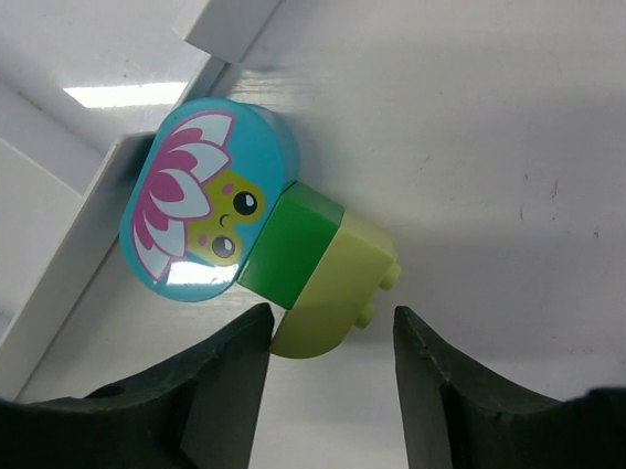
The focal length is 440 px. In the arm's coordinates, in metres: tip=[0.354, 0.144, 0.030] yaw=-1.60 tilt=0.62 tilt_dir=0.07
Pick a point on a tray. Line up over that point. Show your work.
Tray: pixel (62, 270)
Spot straight below the gripper: (331, 316)
Gap right in the image ≈ -0.084 m
Gap up in the image ≈ 0.020 m
Image right, in the arm's axes = (cos(yaw), sin(yaw)) = (cos(-1.60), sin(-1.60)) = (-0.029, -1.000)
Image up, in the arm's axes = (-sin(yaw), cos(yaw)) = (1.000, -0.029)
Move = gap right · image right + gap up · image up = -0.084 · (-0.029, -1.000) + 0.020 · (1.000, -0.029) = (0.022, 0.083) m
New position = tip + move = (0.354, 0.144) + (0.022, 0.083) = (0.376, 0.227) m
Length of the move = √(0.022² + 0.083²) = 0.086 m
Lined up before moving (within 0.02 m)? 0.086 ≥ 0.02, so no
